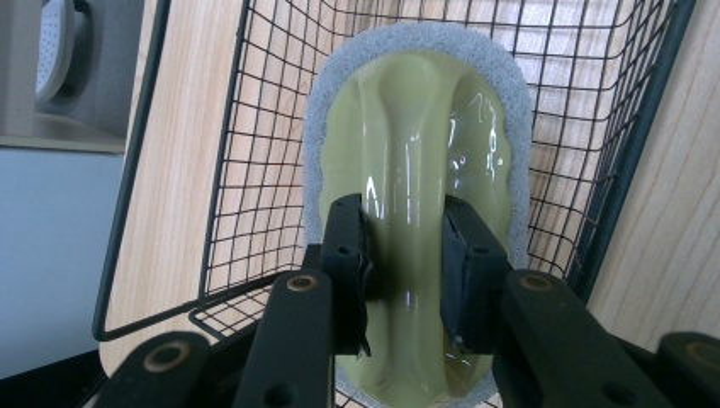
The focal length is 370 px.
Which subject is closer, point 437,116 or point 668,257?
point 437,116

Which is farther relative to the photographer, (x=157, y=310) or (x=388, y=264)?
(x=157, y=310)

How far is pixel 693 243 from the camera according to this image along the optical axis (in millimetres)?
148

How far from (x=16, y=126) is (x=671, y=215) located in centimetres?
137.8

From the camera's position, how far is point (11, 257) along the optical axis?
103.3 cm

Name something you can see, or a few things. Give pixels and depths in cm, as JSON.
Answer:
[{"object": "pale green scrubber", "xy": [416, 153], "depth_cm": 9.0}]

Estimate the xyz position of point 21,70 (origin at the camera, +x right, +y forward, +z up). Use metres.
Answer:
(-0.903, 0.976, 0.356)

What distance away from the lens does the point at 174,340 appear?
0.06 metres

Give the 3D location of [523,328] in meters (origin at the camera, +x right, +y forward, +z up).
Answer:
(0.027, 0.062, -0.021)

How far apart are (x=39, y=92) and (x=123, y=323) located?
152.1cm

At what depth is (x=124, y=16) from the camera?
1.32 metres

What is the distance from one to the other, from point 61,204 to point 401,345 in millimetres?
1360

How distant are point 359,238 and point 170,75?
0.950 ft

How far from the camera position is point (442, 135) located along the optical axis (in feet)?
0.30

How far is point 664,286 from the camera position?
0.15 metres

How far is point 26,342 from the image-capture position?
1129 millimetres

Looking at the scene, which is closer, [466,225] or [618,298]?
[466,225]

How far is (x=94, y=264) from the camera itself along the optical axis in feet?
4.06
